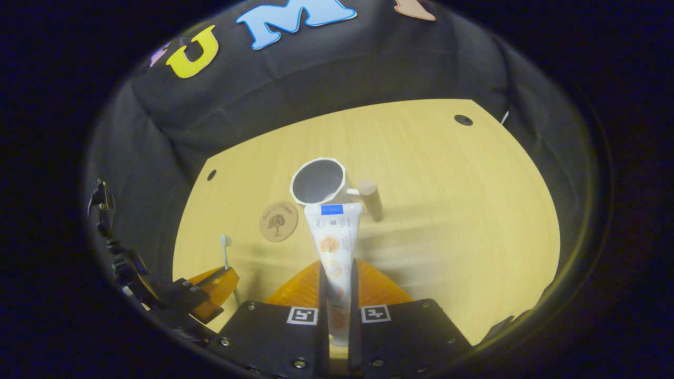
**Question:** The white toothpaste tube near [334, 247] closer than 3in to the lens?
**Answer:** no

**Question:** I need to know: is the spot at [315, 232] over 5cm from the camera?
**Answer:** yes

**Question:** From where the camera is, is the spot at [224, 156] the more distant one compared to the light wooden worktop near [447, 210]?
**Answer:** yes

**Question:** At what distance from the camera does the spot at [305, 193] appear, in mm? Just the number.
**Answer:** 242

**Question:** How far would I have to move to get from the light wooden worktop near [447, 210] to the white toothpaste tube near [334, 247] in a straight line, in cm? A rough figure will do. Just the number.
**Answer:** 21

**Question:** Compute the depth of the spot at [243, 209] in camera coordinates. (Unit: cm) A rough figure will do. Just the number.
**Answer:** 35

